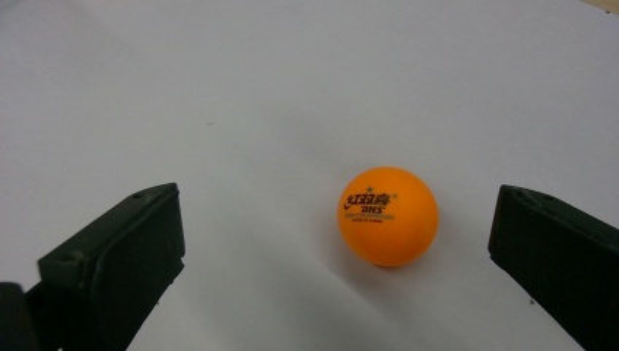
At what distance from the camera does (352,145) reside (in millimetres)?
169

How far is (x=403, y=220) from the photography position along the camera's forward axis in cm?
11.0

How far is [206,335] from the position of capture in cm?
12.6

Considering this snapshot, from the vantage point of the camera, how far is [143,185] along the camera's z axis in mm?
157

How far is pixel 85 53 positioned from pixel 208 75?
0.084 meters

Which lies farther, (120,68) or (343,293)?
(120,68)

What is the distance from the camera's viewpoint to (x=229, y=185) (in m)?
0.157

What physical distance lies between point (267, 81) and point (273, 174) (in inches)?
2.50

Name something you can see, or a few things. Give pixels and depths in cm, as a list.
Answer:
- ball (389,215): 11.0 cm

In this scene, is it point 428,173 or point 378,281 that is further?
point 428,173

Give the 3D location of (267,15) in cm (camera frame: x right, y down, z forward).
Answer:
(-2.8, -11.0, 21.8)

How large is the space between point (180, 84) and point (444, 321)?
0.604ft

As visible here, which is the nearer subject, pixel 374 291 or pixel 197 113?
pixel 374 291

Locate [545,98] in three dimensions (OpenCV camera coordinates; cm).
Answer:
(13.9, -4.5, 18.5)

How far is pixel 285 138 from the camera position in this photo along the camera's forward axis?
0.170 m

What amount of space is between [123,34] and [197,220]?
0.147 m

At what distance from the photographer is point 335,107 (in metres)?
0.181

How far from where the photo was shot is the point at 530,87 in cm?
18.9
